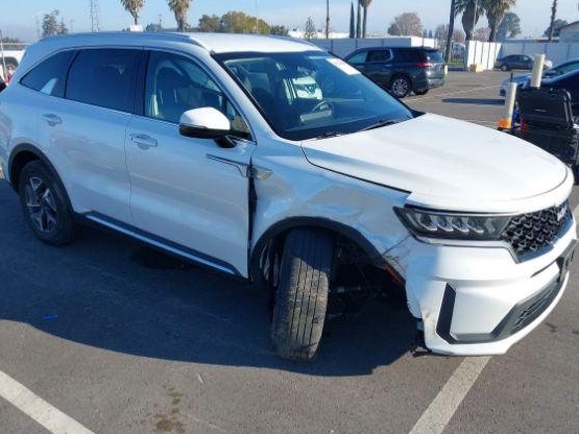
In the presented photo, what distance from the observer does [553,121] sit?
6.85 meters

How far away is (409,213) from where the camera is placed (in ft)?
8.40

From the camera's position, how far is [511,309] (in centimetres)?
258

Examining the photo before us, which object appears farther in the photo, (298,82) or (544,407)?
(298,82)

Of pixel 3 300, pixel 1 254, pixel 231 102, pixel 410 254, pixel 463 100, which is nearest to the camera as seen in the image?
pixel 410 254

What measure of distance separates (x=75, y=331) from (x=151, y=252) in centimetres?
134

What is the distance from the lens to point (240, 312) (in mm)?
3751

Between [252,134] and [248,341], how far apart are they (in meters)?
1.30

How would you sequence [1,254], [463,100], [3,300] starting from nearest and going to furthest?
[3,300] < [1,254] < [463,100]

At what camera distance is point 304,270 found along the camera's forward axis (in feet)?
9.53

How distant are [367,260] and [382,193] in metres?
0.46

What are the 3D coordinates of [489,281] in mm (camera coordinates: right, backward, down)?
(942, -2517, 302)

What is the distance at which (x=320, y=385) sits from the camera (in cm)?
297

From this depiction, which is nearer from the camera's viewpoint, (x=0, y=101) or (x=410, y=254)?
(x=410, y=254)

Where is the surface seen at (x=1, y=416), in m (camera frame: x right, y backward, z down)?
(-1.47, -2.74, 1.02)

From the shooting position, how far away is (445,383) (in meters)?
3.00

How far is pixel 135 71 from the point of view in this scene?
3896 mm

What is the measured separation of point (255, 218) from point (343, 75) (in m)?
1.55

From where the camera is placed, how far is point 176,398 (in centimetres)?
287

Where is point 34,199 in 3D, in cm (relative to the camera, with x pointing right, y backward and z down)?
(-234, -492, -16)

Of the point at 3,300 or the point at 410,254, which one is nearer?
the point at 410,254

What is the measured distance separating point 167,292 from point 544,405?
2.61 metres

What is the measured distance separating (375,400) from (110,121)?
8.74 feet
